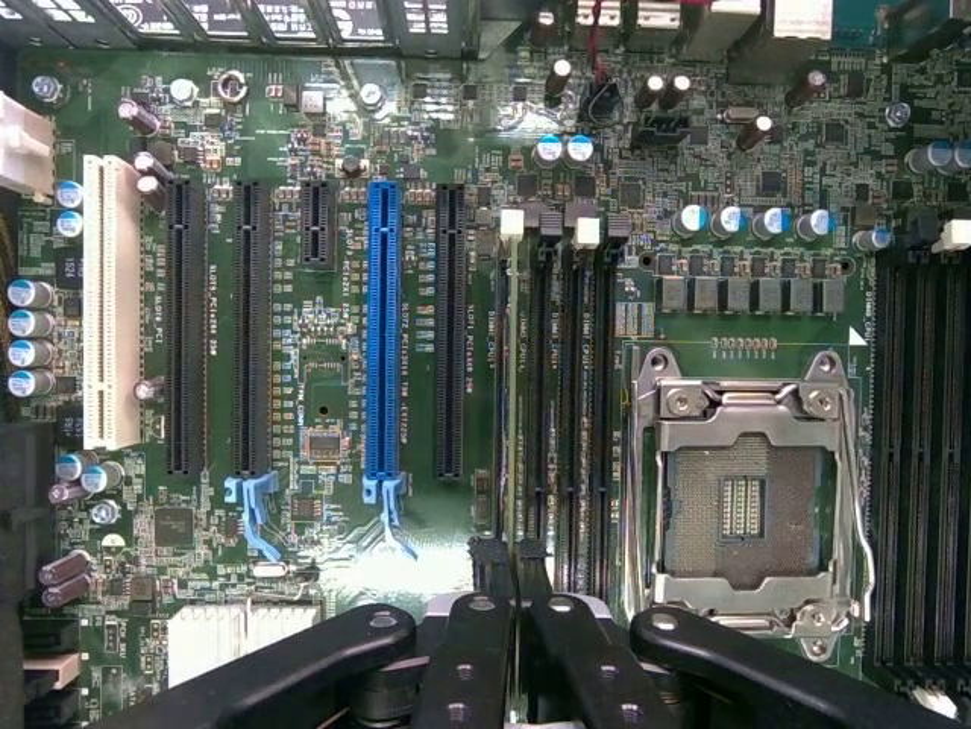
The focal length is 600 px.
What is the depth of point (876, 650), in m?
0.194
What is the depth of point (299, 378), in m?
0.189
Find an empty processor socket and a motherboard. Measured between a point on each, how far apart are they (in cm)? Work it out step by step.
Empty processor socket: pixel (745, 486), depth: about 19.2 cm
Motherboard: pixel (319, 395), depth: about 18.9 cm
Gap in the image plane: about 14.0 cm
Depth gap = 19.2 - 18.9 = 0.3 cm
Total distance = sqrt(gap in the image plane^2 + depth gap^2) = sqrt(14.0^2 + 0.3^2) = 14.0 cm
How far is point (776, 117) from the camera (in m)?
0.193
